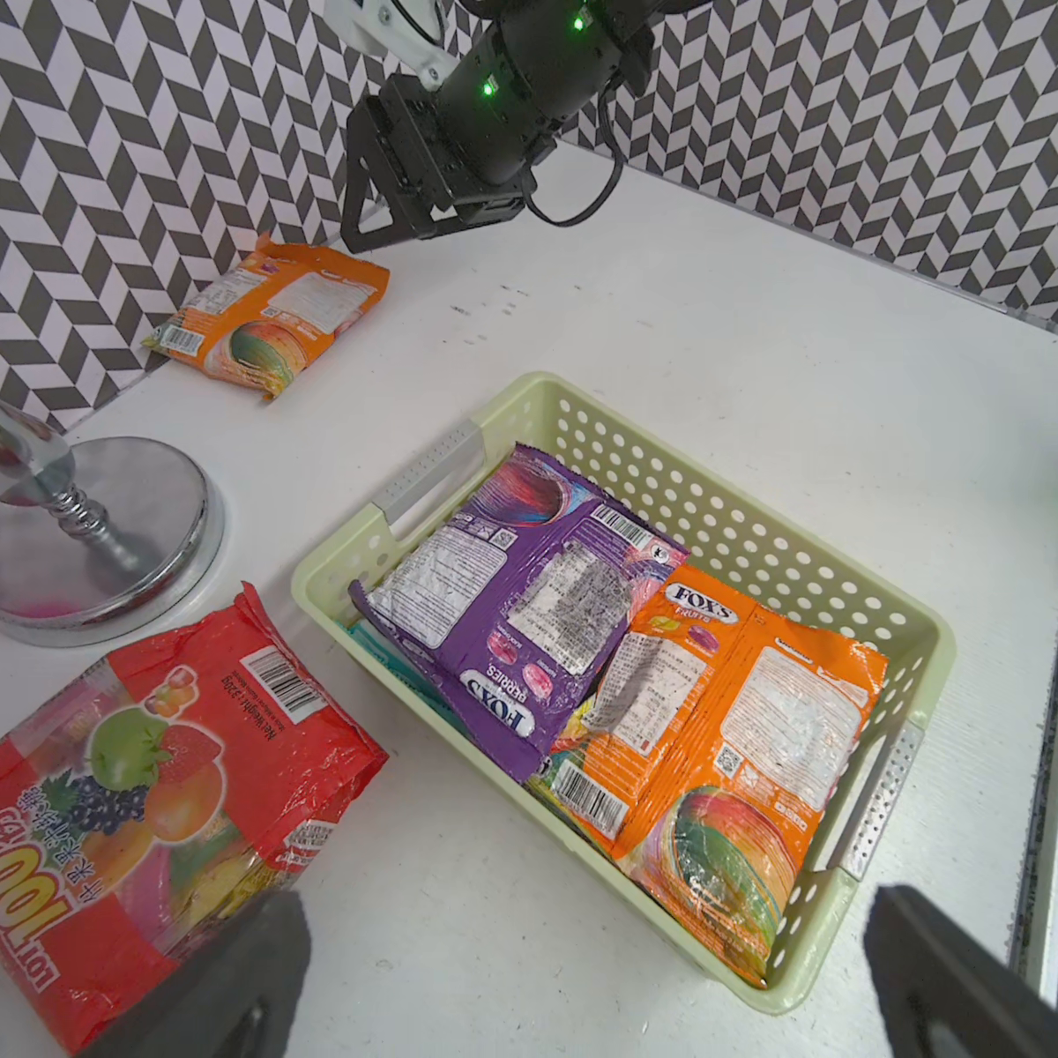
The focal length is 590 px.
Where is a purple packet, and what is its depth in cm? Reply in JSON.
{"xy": [513, 587], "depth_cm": 32.2}
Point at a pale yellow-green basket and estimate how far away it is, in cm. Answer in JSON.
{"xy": [806, 567], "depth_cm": 35.5}
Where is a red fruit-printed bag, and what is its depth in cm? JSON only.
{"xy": [147, 796], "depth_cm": 27.9}
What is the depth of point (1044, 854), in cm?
33.5
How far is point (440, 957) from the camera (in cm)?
29.8
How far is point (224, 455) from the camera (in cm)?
45.3
